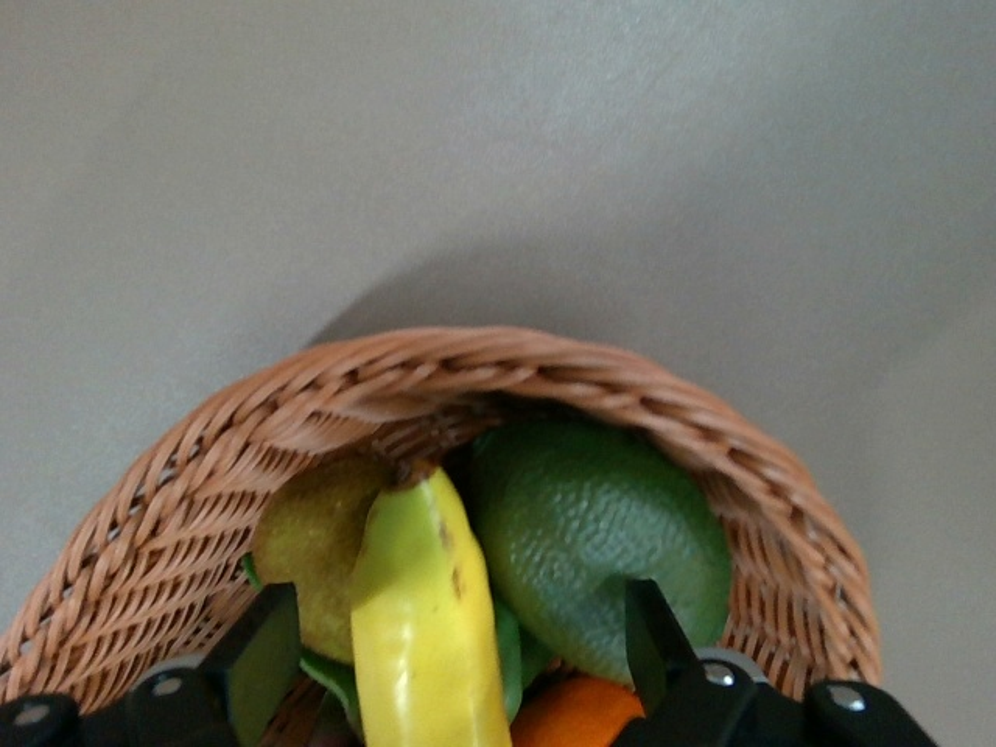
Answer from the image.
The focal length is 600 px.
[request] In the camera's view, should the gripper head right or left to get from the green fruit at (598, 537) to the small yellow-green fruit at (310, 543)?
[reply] left
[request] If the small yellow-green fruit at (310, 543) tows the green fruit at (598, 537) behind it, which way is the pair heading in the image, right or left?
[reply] left
